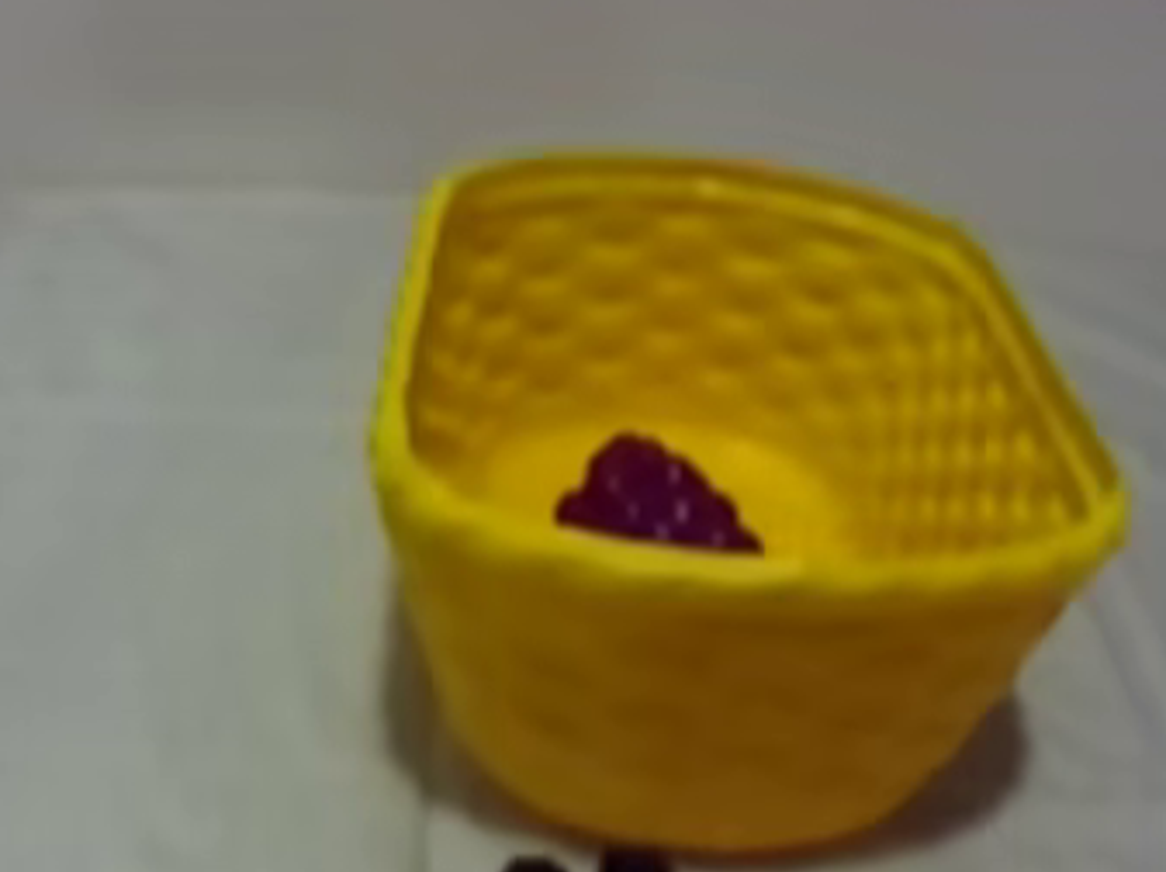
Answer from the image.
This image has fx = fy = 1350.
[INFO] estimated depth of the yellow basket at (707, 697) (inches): 11.6
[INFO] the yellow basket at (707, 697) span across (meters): 0.162
